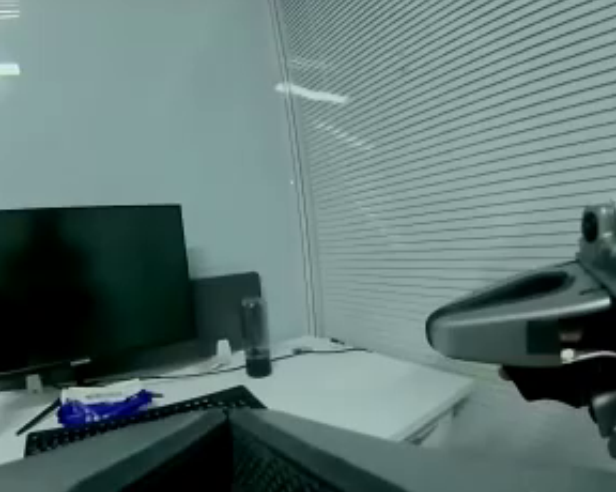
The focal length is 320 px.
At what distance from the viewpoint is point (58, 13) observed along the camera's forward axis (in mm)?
696

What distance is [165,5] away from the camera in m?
0.92

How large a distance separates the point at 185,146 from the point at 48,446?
2.900 feet

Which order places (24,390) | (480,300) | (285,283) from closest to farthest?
(480,300) → (24,390) → (285,283)

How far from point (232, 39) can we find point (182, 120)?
0.42m

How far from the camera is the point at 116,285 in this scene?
2.151 feet

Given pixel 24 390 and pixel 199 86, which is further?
pixel 199 86

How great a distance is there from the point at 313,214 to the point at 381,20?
67.3 centimetres

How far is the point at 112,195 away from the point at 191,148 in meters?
0.30

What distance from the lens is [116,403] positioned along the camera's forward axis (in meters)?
0.54

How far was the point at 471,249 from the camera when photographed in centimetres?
73.6

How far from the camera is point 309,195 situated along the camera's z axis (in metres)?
1.19

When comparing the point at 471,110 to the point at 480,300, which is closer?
the point at 480,300

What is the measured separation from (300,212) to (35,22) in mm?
1127

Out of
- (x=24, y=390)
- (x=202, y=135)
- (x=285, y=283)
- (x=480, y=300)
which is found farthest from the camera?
(x=285, y=283)

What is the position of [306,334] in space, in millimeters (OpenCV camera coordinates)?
(2, 330, 1185)

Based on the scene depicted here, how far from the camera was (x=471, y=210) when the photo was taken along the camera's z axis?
731 mm

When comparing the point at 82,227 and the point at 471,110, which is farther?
the point at 471,110

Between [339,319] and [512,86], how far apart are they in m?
0.84

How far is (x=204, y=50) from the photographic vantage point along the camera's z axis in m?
1.01

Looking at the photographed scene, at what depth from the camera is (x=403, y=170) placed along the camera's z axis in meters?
0.87

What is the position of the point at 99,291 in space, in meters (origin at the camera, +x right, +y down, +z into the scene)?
(-0.467, 0.106, 0.622)

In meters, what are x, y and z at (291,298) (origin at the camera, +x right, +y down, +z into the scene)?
(-0.055, 0.190, 1.159)
